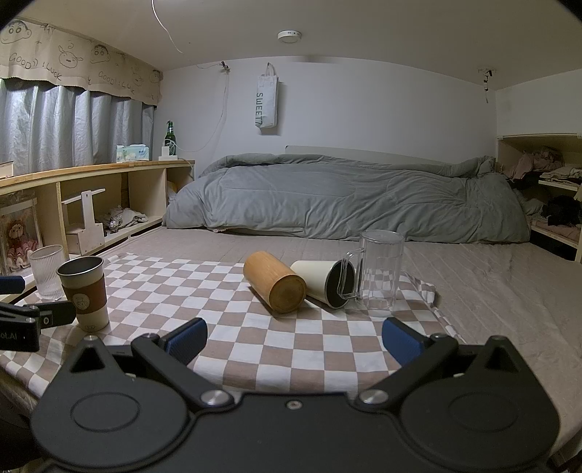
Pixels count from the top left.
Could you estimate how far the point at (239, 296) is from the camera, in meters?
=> From the lens, the point at (239, 296) is about 0.481m away.
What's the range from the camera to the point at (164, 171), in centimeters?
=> The depth of the point at (164, 171) is 120.6cm.
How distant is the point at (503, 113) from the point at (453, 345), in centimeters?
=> As the crow flies, the point at (453, 345) to the point at (503, 113) is 193.0cm.
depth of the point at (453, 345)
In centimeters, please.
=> Along the camera's viewing axis, the point at (453, 345) is 7.8cm out.
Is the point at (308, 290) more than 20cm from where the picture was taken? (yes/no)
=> Yes
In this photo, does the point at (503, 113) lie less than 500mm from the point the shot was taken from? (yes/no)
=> No
